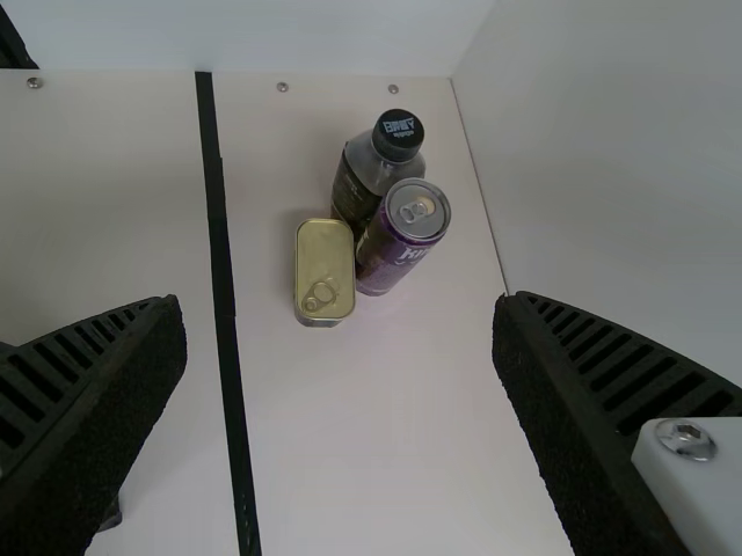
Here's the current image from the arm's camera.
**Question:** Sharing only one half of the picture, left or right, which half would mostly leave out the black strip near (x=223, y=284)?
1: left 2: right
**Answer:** 2

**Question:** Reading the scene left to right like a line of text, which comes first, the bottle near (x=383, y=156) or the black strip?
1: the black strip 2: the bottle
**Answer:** 1

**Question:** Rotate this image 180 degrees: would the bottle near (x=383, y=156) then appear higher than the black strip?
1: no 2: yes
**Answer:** 1

